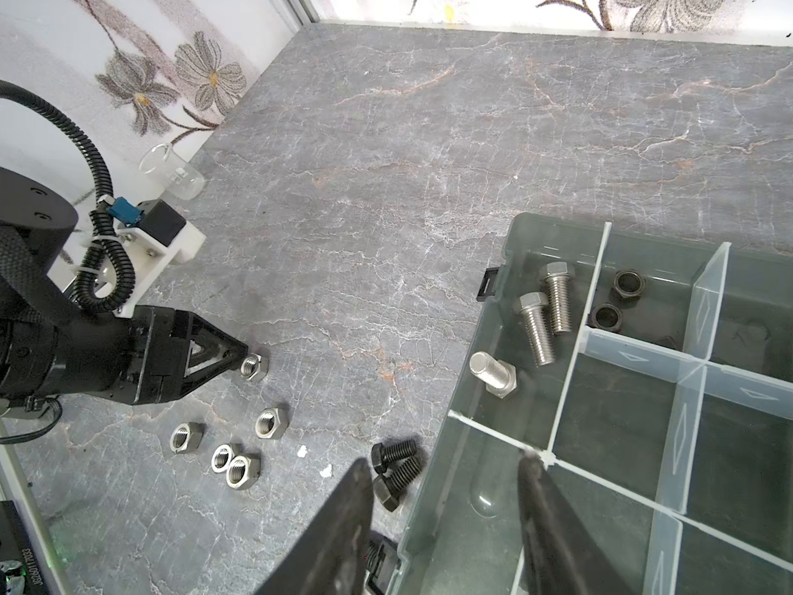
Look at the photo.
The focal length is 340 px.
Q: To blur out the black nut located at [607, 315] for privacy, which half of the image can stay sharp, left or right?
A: Left
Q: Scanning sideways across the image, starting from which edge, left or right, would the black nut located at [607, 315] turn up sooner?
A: Right
